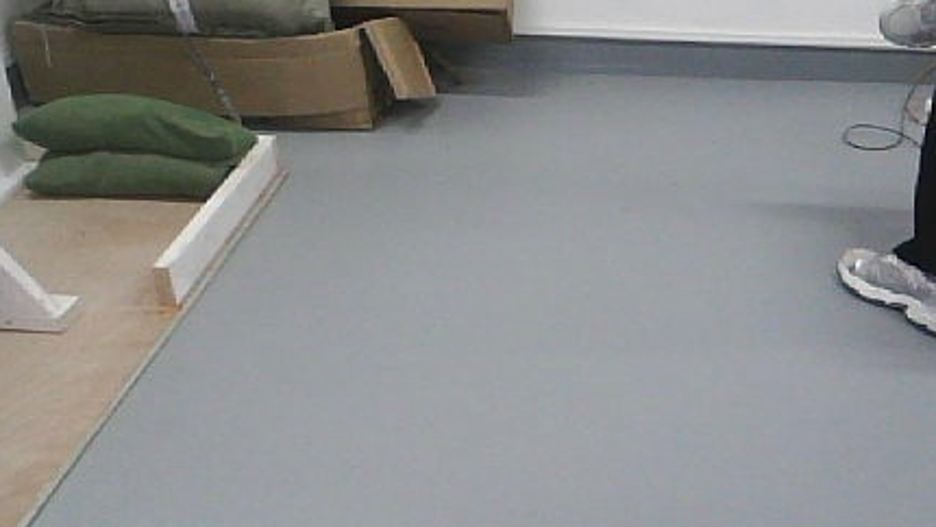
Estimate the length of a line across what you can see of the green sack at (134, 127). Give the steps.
Actual size ≈ 11.7 cm
Edges: (133, 151), (137, 97)
Size in pixels = √((137 - 133)² + (151 - 97)²) = 54 px
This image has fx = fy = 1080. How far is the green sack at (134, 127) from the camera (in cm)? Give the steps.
Distance from the camera = focal length × actual size / size in pixels = 1080 × 11.7 / 54 = 234.0 cm
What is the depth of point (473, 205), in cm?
243.4
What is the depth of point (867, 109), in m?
3.035
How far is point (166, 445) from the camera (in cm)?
164.8
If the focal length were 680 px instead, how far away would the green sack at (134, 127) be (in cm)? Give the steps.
Distance from the camera = focal length × actual size / size in pixels = 680 × 11.7 / 54 = 147.3 cm
